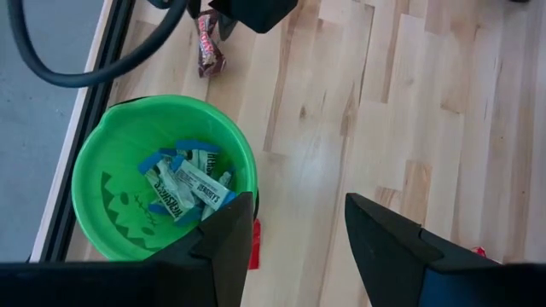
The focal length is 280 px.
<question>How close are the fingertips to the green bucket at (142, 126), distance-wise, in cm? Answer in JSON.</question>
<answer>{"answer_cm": 24.1}</answer>
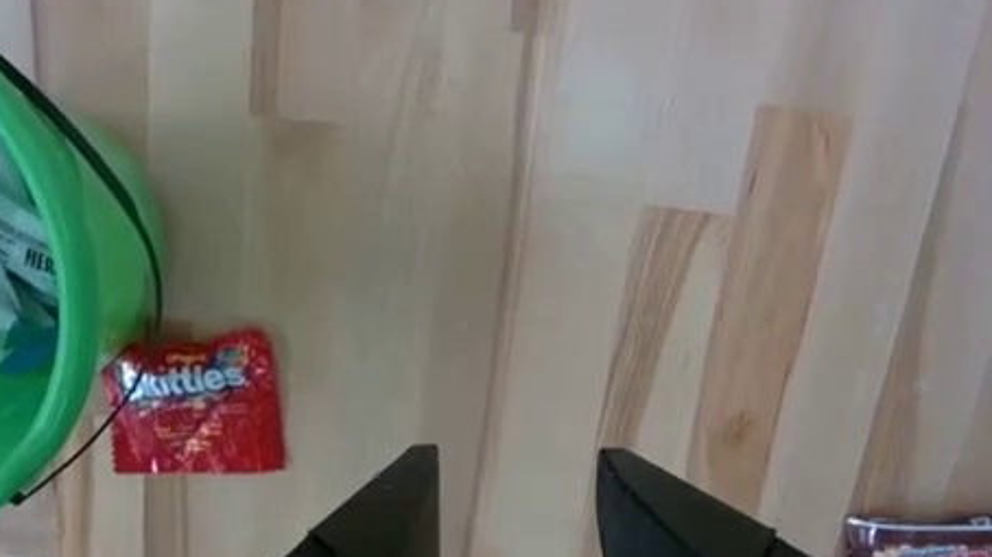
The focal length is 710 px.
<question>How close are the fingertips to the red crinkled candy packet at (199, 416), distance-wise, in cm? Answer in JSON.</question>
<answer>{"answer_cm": 26.0}</answer>
